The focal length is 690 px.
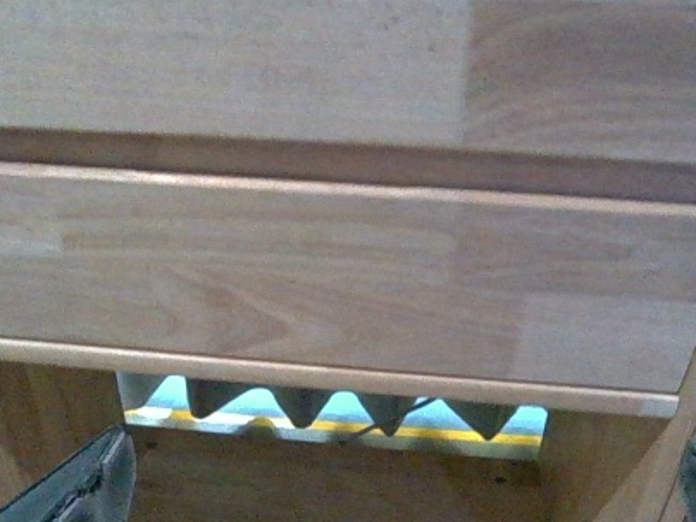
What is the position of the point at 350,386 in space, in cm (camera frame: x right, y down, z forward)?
(0.2, 8.9, 48.3)

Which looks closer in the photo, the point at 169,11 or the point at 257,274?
the point at 169,11

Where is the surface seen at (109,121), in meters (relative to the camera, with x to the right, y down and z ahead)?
(-0.141, -0.082, 0.412)

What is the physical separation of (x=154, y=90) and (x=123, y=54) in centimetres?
2.5

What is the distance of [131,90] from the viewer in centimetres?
40.1

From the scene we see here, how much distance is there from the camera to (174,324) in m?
0.48

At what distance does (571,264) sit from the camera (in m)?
0.42

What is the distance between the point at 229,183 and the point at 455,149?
5.38 inches

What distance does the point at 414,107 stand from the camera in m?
0.39

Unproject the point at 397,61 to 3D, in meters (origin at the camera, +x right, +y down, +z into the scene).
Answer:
(0.026, -0.106, 0.377)

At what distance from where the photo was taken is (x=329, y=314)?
0.46m

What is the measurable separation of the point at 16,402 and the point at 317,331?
347 mm

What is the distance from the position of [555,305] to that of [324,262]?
0.493 feet

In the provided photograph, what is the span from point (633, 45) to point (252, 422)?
74.6 centimetres

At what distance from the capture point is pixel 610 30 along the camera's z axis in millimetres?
359

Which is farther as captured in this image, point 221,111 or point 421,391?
point 421,391

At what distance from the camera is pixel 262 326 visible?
0.47 meters

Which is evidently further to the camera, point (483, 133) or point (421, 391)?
point (421, 391)

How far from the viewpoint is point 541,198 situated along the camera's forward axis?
40.7cm

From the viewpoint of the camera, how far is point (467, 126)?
389mm

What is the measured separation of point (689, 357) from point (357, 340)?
0.719 feet
